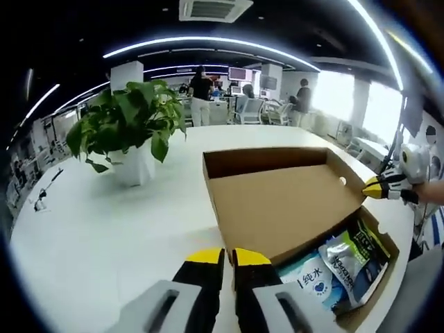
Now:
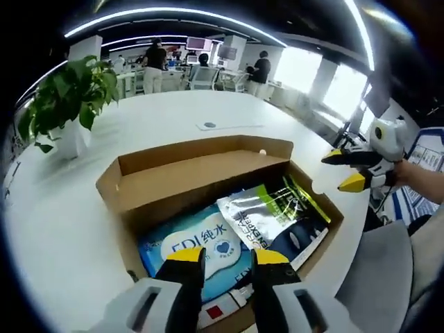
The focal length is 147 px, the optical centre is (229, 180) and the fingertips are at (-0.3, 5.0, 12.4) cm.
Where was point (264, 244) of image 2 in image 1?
[350, 280]
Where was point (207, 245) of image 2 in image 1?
[307, 287]
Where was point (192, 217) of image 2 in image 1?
[293, 263]
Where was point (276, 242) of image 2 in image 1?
[358, 278]
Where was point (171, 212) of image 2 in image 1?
[282, 262]
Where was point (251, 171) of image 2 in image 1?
[341, 220]
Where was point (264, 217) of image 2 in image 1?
[350, 258]
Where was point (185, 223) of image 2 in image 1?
[286, 268]
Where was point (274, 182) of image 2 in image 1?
[353, 227]
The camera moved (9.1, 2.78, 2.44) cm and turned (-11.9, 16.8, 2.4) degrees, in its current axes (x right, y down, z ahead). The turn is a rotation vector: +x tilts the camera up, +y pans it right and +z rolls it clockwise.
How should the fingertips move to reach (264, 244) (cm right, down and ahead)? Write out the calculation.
Match in image 1: (350, 280)
Lens distortion: too large to triangulate
Estimated depth ≈ 15.8 cm
Right of the camera ≈ 4.2 cm
Down from the camera ≈ 7.5 cm
From the fingertips = (right, down, depth) − fingertips = (4.2, 7.5, 15.8) − (-0.3, 5.0, 12.4) = (4.5, 2.5, 3.4) cm
Between the fingers? no
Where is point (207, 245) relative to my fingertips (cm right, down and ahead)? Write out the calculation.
Match in image 1: (307, 287)
Lens distortion: too large to triangulate
Estimated depth ≈ 16.6 cm
Right of the camera ≈ -2.7 cm
Down from the camera ≈ 8.0 cm
From the fingertips = (right, down, depth) − fingertips = (-2.7, 8.0, 16.6) − (-0.3, 5.0, 12.4) = (-2.4, 3.0, 4.2) cm
Between the fingers? no
